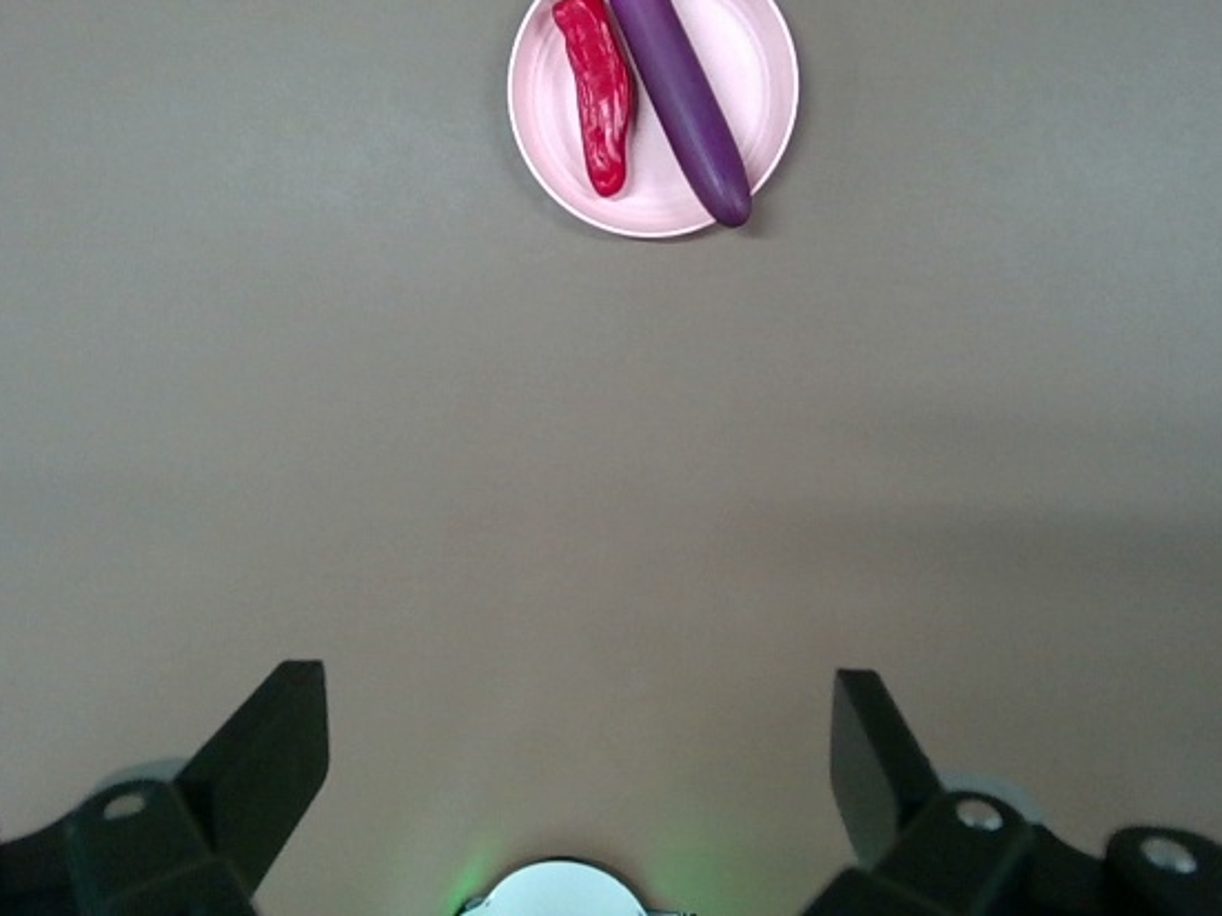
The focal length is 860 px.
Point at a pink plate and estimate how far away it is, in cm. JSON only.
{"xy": [739, 29], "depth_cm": 58.9}
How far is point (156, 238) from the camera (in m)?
0.646
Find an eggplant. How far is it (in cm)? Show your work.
Pixel: (668, 67)
Edges: (630, 51), (682, 27)
Span in pixels = √((682 - 630)² + (51 - 27)²) = 57 px
Real span ≈ 3.7 cm
Depth = focal length × real span / span in pixels = 860 × 3.7 / 57 = 55.8 cm
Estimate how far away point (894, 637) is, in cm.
65.7
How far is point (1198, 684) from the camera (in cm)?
64.7
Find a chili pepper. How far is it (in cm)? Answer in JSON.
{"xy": [579, 12], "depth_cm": 56.6}
